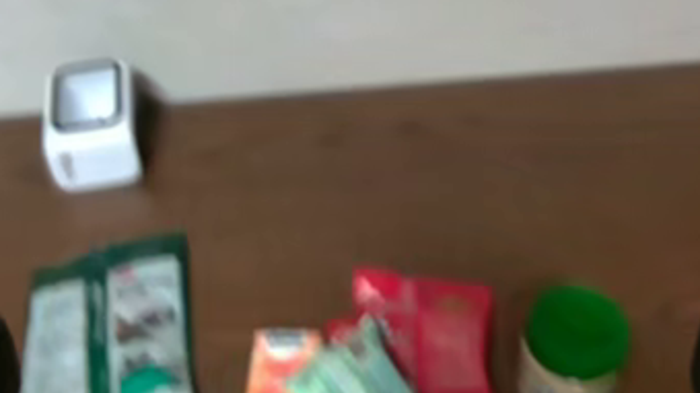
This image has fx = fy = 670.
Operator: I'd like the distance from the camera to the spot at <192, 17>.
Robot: It's about 71.6cm away.
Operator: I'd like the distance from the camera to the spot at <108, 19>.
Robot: It's about 71.2cm away.
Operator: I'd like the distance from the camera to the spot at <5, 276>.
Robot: It's about 62.8cm away.
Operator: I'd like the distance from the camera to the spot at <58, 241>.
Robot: It's about 65.5cm away.
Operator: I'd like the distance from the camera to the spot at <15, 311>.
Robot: It's about 60.1cm away.
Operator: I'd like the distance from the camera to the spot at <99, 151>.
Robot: It's about 65.8cm away.
